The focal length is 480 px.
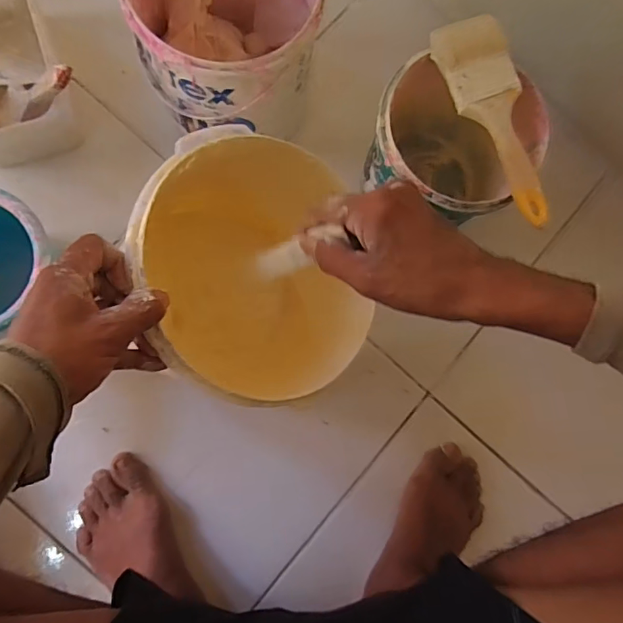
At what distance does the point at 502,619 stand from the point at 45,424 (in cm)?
30.4

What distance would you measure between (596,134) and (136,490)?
75.3 centimetres

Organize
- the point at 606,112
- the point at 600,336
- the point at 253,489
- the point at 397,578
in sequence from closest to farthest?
1. the point at 600,336
2. the point at 397,578
3. the point at 253,489
4. the point at 606,112

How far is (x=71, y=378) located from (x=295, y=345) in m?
0.27

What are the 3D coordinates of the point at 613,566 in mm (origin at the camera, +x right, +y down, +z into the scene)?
(184, 155, 293)

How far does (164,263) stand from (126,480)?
247mm

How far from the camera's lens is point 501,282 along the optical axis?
0.27 m

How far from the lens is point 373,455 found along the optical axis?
1.924ft

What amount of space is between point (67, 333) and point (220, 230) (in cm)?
25.0

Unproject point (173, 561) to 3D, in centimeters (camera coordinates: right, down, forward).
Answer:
(-14.6, 26.5, 50.7)

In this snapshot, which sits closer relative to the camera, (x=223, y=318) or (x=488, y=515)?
(x=223, y=318)

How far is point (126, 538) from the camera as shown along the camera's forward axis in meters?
0.51

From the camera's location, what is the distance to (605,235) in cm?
75.2

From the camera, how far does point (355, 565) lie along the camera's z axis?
0.56 meters

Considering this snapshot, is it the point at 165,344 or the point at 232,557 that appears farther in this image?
the point at 232,557

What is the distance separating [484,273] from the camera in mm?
273

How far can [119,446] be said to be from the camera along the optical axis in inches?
21.74

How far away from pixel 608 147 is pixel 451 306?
1.837ft

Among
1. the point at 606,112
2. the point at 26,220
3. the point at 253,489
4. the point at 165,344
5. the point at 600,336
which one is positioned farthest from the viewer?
the point at 606,112

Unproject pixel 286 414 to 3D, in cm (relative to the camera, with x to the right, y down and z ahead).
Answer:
(-3.0, 12.4, 57.6)

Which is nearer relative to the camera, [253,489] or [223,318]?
[223,318]

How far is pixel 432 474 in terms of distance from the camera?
0.55 meters

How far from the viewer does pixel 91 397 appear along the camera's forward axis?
0.55 m
